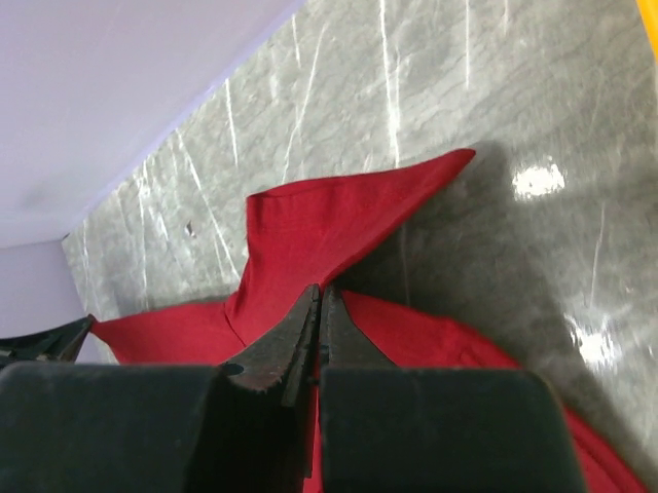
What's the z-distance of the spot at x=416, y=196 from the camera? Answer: It's about 19.9 centimeters away.
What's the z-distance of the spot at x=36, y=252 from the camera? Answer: It's about 76.0 centimeters away.
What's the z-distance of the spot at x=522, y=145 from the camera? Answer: It's about 17.4 centimeters away.
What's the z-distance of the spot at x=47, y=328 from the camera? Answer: It's about 74.4 centimeters away.
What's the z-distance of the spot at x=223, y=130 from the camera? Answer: It's about 31.7 centimeters away.
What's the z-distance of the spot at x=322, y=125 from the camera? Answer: It's about 24.8 centimeters away.
